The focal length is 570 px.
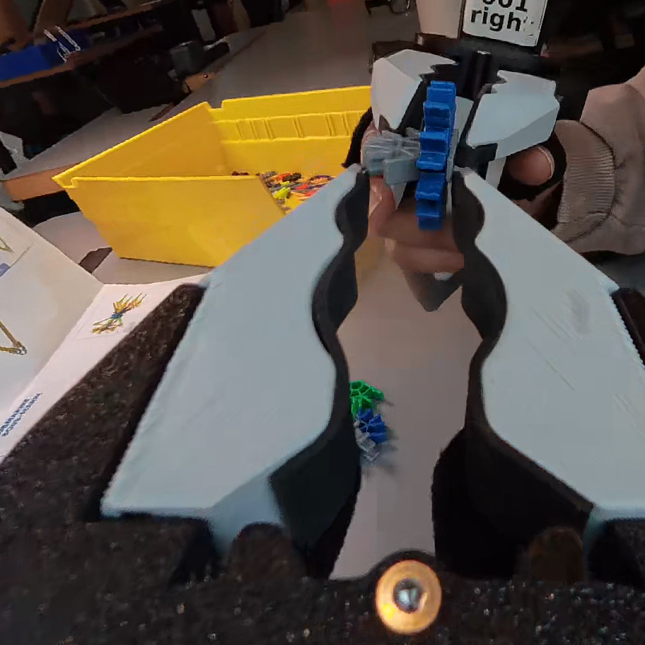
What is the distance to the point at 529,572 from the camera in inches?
2.33

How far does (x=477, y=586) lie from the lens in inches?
2.19

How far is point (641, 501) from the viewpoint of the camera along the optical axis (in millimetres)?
62

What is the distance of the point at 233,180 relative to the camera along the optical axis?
0.44 metres

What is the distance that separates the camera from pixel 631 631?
51mm

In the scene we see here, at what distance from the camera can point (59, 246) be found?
751mm
